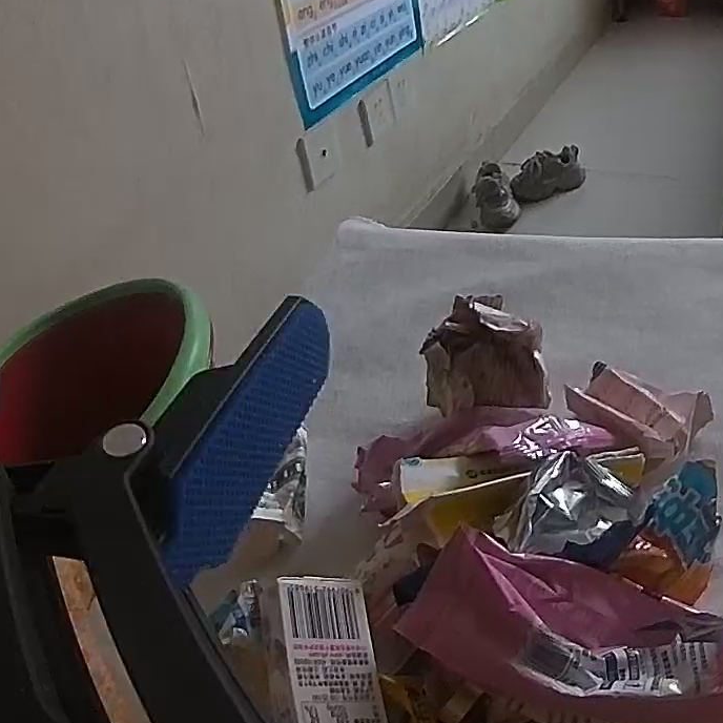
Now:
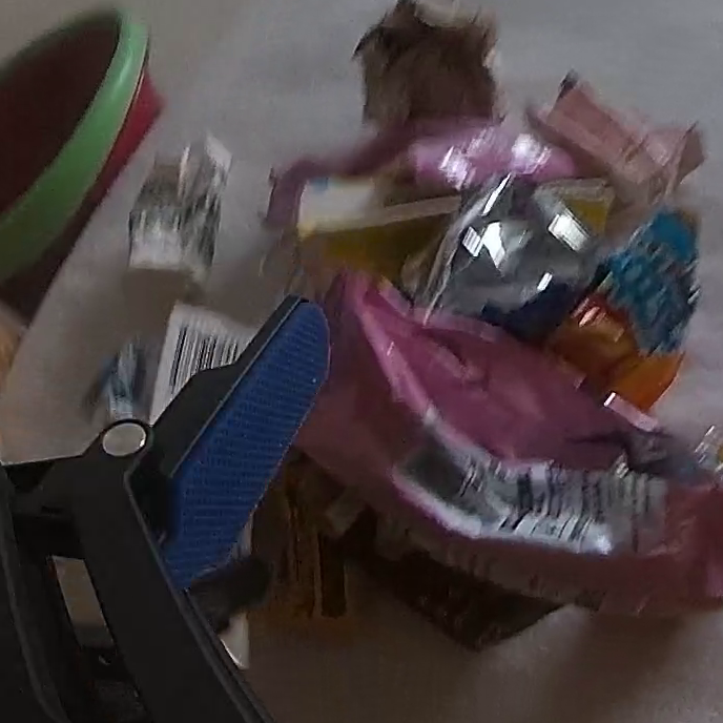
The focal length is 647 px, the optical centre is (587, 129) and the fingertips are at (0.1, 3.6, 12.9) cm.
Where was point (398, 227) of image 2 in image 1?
[484, 493]
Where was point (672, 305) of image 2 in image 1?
[702, 529]
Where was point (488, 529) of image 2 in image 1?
[588, 691]
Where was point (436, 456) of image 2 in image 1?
[544, 647]
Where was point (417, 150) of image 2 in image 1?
[494, 436]
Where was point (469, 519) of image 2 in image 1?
[572, 688]
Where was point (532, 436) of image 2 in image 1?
[609, 631]
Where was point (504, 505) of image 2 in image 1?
[597, 677]
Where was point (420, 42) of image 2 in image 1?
[476, 343]
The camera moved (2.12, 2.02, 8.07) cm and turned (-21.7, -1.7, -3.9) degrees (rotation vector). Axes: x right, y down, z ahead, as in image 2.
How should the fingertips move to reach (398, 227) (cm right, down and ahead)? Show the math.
Match in image 1: (484, 493)
Lens distortion: too large to triangulate
Depth by eye ≈ 21.9 cm
Right of the camera ≈ -6.6 cm
Down from the camera ≈ 3.5 cm
Offset = (right, down, depth) - fingertips = (-6.6, 3.5, 21.9) - (0.1, 3.6, 12.9) = (-6.7, -0.1, 9.0) cm
Between the fingers? no
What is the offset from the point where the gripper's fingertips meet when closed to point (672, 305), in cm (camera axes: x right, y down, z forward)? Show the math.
Match in image 1: (702, 529)
Lens distortion: too large to triangulate
Depth by eye ≈ 21.4 cm
Right of the camera ≈ 2.9 cm
Down from the camera ≈ 6.0 cm
Offset = (right, down, depth) - fingertips = (2.9, 6.0, 21.4) - (0.1, 3.6, 12.9) = (2.8, 2.4, 8.5) cm
Between the fingers? no
